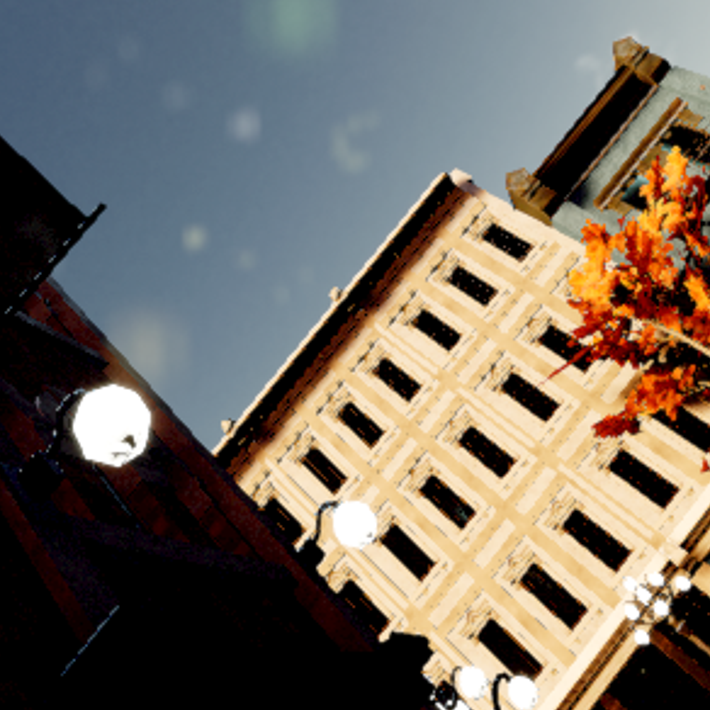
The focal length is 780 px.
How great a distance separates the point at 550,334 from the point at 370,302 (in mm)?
4954

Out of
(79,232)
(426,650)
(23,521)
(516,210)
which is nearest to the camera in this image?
(23,521)

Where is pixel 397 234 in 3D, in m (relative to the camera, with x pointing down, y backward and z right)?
(-3.64, -23.37, 1.21)

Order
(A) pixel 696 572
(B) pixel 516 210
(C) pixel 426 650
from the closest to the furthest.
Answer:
1. (C) pixel 426 650
2. (A) pixel 696 572
3. (B) pixel 516 210

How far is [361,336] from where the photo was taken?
77.2ft

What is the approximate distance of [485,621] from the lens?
2068 centimetres

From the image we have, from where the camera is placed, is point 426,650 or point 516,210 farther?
point 516,210

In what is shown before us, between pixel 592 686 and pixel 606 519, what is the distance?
136 inches

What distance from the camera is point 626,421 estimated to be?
19.1 meters

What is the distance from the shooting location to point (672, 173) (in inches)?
762

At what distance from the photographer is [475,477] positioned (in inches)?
844

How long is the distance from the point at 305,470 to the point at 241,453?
1963mm

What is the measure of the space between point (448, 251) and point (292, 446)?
721 centimetres

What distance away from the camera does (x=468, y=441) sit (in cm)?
2193

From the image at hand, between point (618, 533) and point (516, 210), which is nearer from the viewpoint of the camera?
point (618, 533)

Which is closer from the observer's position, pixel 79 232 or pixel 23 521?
pixel 23 521

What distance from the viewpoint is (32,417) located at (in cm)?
434

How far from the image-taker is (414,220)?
923 inches

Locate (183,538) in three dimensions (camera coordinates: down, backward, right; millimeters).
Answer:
(1082, -4952, -1066)

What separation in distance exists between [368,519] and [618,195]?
1850 centimetres

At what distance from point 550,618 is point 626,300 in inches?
293

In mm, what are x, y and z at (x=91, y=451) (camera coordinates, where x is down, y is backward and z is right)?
(371, -3071, -1041)

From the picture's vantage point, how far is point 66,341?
247 inches
